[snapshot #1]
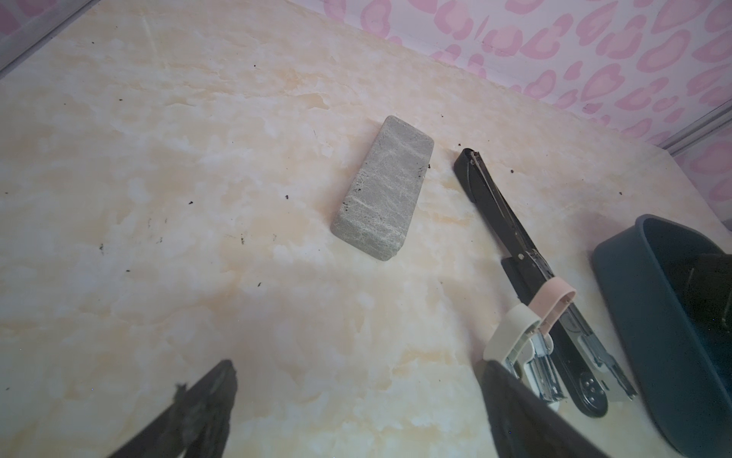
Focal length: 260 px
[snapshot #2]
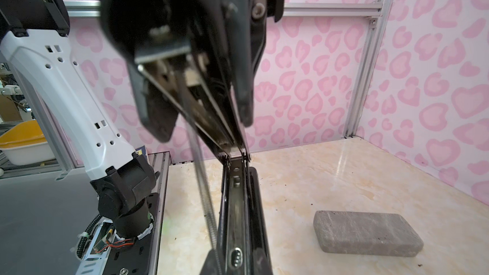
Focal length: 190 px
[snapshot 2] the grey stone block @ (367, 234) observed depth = 0.332 meters
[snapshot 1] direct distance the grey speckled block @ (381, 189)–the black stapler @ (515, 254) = 0.170 meters
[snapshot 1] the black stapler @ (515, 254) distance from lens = 0.285 meters
